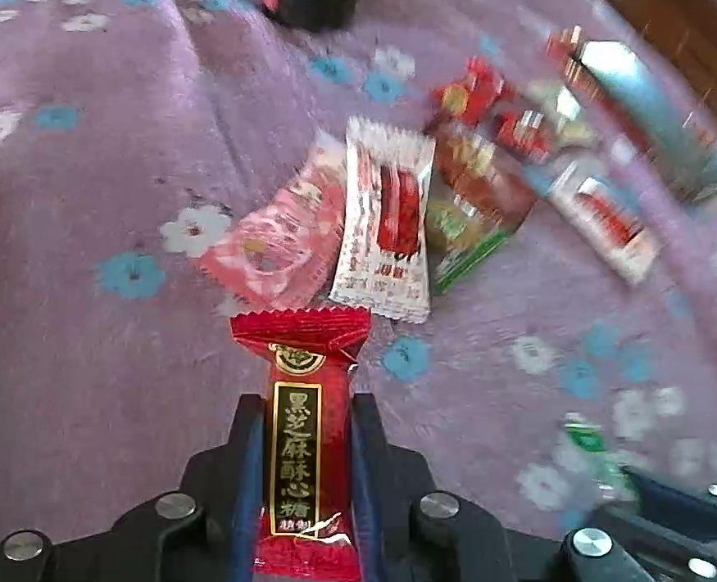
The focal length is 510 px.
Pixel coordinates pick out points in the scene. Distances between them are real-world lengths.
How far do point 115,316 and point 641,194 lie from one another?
0.310 meters

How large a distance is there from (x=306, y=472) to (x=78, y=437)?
8.5cm

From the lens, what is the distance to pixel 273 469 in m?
0.102

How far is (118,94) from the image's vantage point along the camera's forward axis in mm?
206

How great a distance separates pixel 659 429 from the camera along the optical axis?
0.679ft

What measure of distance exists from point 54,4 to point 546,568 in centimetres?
35.1

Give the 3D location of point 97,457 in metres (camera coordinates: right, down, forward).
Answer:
(-0.080, 0.053, 0.136)

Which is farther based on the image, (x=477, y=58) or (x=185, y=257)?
(x=477, y=58)

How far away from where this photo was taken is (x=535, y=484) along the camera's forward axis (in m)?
0.176

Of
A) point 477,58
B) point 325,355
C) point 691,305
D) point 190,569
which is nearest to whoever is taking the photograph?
point 190,569

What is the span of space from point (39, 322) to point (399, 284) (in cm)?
13.1

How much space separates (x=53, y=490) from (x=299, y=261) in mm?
117

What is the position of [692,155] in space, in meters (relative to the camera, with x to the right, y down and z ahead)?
(0.280, -0.108, 0.341)

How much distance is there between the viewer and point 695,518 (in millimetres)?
147

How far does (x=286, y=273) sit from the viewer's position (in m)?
0.181

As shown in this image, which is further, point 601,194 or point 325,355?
point 601,194

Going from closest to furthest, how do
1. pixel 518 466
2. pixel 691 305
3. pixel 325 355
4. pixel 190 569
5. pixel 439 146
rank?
1. pixel 190 569
2. pixel 325 355
3. pixel 518 466
4. pixel 439 146
5. pixel 691 305

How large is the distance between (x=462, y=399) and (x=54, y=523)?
0.148 m

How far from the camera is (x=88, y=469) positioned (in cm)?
13.3

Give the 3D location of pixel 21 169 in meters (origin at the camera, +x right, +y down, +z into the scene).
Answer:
(-0.140, -0.051, 0.173)

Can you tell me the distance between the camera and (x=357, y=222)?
0.616 feet

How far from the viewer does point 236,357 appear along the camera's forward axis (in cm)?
16.7

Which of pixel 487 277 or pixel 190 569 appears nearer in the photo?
pixel 190 569
